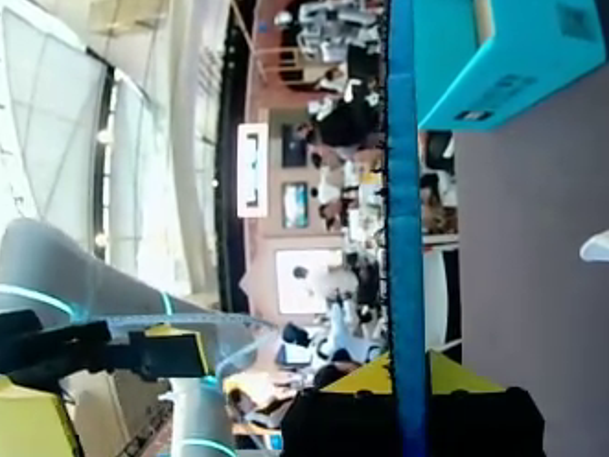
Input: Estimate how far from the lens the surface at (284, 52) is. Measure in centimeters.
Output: 653.0
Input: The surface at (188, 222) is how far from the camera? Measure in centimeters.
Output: 680.7
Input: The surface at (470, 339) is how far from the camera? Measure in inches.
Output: 32.3
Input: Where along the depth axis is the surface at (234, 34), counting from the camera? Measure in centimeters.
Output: 674.4
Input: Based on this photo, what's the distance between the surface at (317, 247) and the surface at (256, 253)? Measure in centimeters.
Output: 115.5
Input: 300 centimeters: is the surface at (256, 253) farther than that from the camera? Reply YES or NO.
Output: YES
